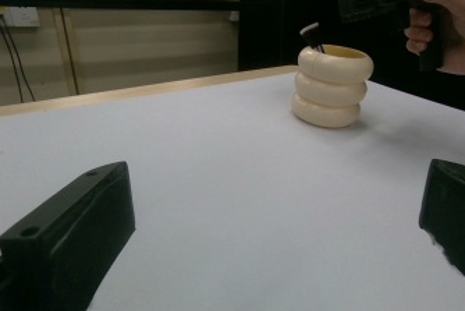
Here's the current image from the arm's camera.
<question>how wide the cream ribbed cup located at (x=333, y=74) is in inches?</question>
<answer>4 in</answer>
